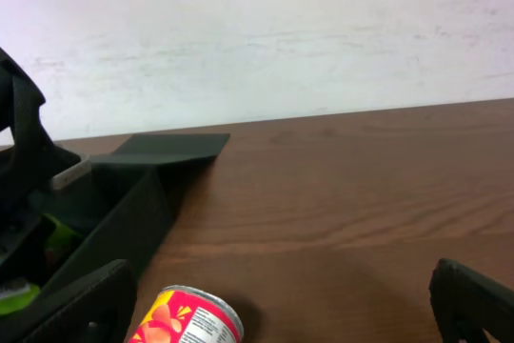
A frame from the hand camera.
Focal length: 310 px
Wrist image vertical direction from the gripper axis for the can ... Down
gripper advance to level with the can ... 63 millimeters
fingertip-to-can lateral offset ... Left by 55 millimeters
